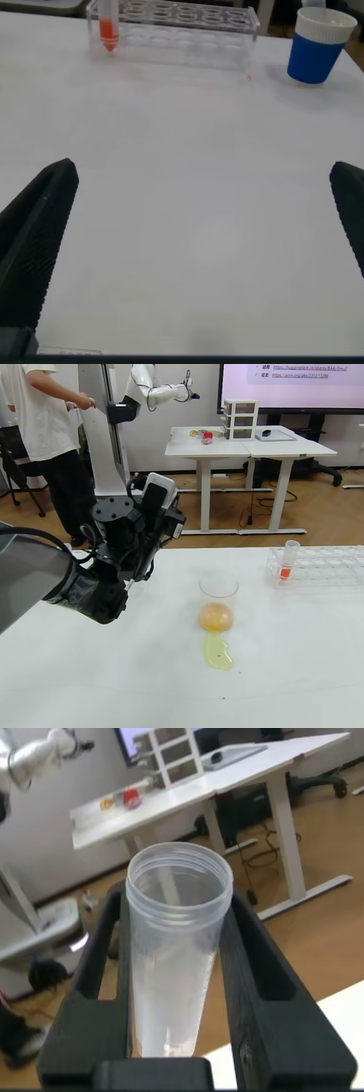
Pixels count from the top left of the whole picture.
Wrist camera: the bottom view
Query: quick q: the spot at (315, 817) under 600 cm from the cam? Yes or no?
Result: Yes.
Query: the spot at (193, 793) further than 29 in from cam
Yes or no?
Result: Yes.
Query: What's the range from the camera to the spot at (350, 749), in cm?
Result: 344.0 cm.
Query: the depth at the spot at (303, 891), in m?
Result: 1.789 m.
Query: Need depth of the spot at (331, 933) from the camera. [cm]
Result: 156.3 cm.
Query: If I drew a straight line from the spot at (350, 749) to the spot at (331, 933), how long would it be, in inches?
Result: 104.5 in.
